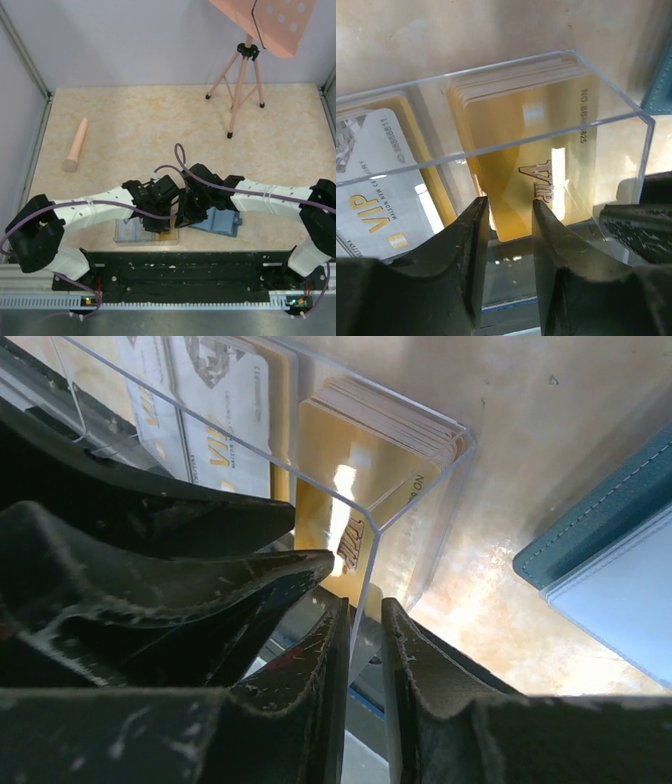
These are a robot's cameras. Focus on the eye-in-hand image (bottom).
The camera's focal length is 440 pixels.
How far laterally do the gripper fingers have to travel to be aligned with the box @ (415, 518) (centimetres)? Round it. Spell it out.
two centimetres to the right
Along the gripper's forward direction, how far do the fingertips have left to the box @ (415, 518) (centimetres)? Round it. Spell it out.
three centimetres
